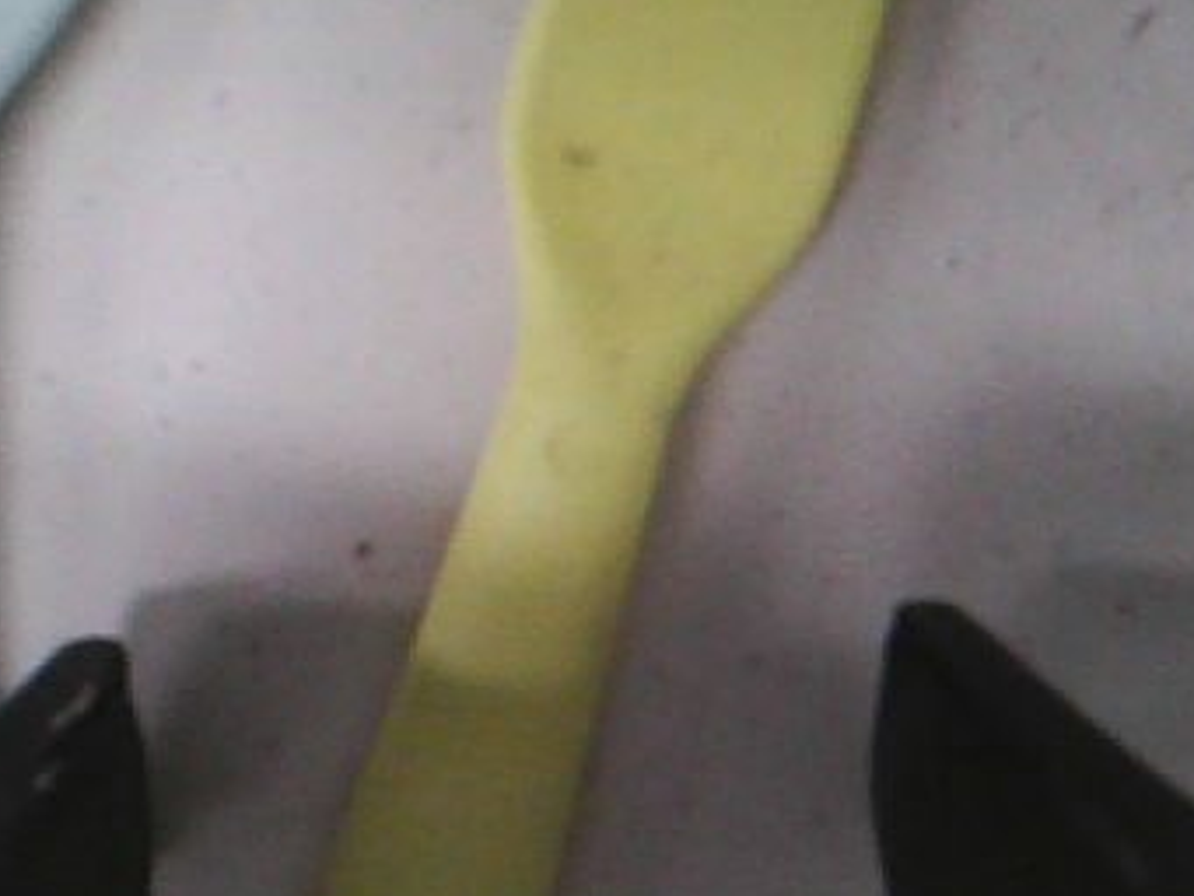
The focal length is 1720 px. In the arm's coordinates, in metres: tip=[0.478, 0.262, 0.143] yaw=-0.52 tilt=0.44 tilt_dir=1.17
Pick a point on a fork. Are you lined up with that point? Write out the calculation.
Fork: pixel (709, 1)
Where the gripper would land: (539, 751)
Error right in the image ≈ 0.014 m
Error up in the image ≈ 0.053 m
Image right, in the arm's axes = (cos(yaw), sin(yaw)) = (cos(-0.52), sin(-0.52)) = (0.868, -0.497)
Image up, in the arm's axes = (-sin(yaw), cos(yaw)) = (0.497, 0.868)
Move = error right × image right + error up × image up = 0.014 × (0.868, -0.497) + 0.053 × (0.497, 0.868) = (0.038, 0.039) m
New position = tip + move = (0.478, 0.262) + (0.038, 0.039) = (0.516, 0.301) m
Length of the move = √(0.038² + 0.039²) = 0.054 m
Lined up (within 0.02 m)? 0.054 ≥ 0.02, so no
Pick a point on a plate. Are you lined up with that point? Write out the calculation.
Plate: pixel (1192, 344)
Where the gripper would land: (539, 751)
Error right in the image ≈ 0.050 m
Error up in the image ≈ 0.027 m
Image right, in the arm's axes = (cos(yaw), sin(yaw)) = (cos(-0.52), sin(-0.52)) = (0.868, -0.497)
Image up, in the arm's axes = (-sin(yaw), cos(yaw)) = (0.497, 0.868)
Move = error right × image right + error up × image up = 0.050 × (0.868, -0.497) + 0.027 × (0.497, 0.868) = (0.057, -0.001) m
New position = tip + move = (0.478, 0.262) + (0.057, -0.001) = (0.535, 0.261) m
Length of the move = √(0.057² + (-0.001)²) = 0.057 m
Lined up (within 0.02 m)? 0.057 ≥ 0.02, so no
